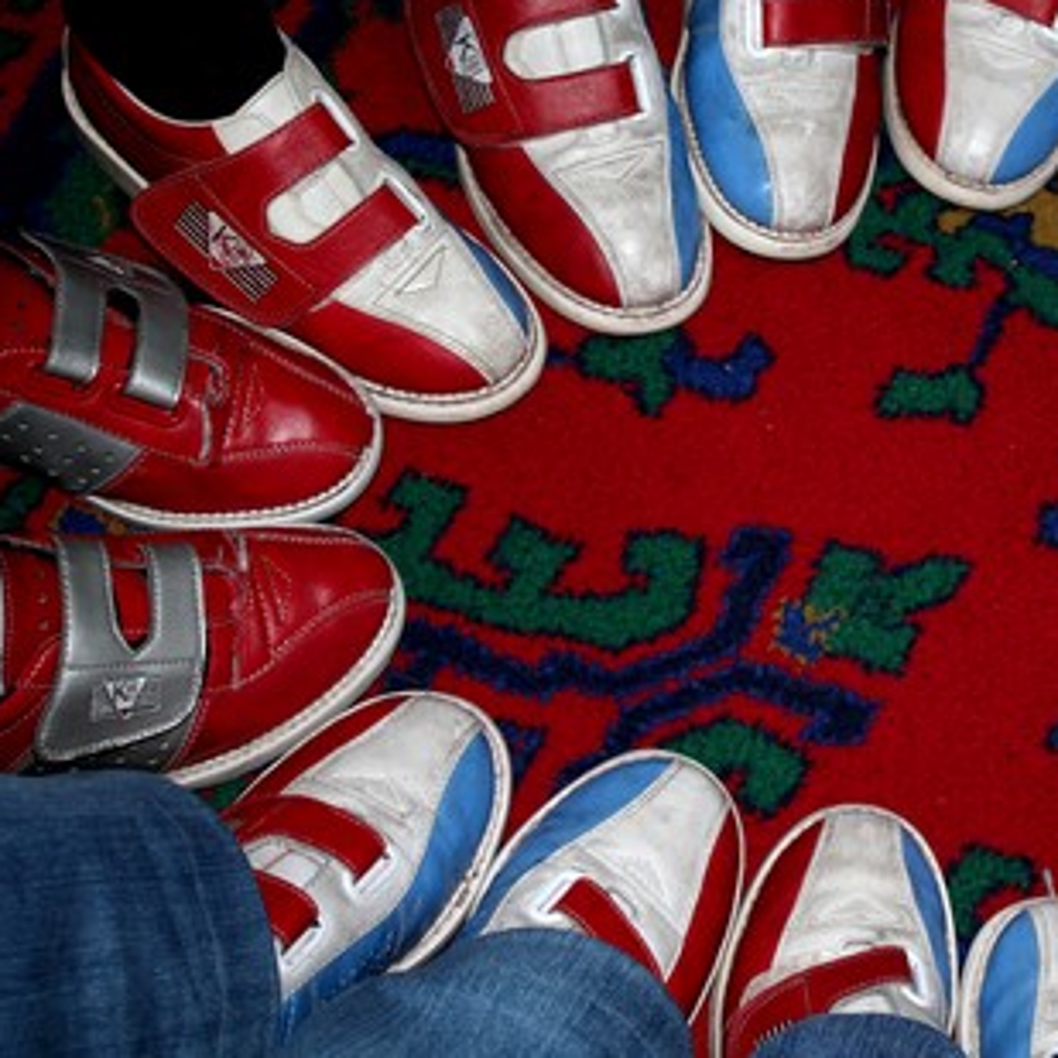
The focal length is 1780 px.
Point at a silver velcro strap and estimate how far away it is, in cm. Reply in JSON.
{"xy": [118, 672], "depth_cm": 75.5}
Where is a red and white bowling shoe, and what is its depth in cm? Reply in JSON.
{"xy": [316, 237], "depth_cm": 80.6}
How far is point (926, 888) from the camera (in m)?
0.830
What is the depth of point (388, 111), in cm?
91.6
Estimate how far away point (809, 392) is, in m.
0.886
